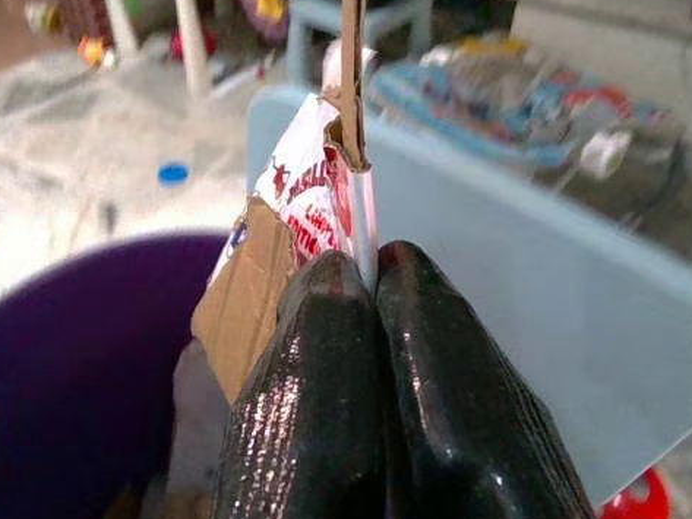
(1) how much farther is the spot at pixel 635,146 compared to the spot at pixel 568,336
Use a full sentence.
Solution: The spot at pixel 635,146 sits deeper in the scene than the spot at pixel 568,336, by 71.0 centimetres.
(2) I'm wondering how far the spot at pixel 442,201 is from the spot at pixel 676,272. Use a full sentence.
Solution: As the crow flies, the spot at pixel 676,272 to the spot at pixel 442,201 is 13.3 centimetres.
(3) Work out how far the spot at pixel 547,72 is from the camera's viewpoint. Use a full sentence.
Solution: The camera sees the spot at pixel 547,72 at a depth of 130.9 centimetres.
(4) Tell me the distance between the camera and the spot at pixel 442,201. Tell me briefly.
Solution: The spot at pixel 442,201 sits 37.8 centimetres from the camera.
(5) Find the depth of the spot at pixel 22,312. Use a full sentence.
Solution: In camera coordinates, the spot at pixel 22,312 has a depth of 34.9 centimetres.
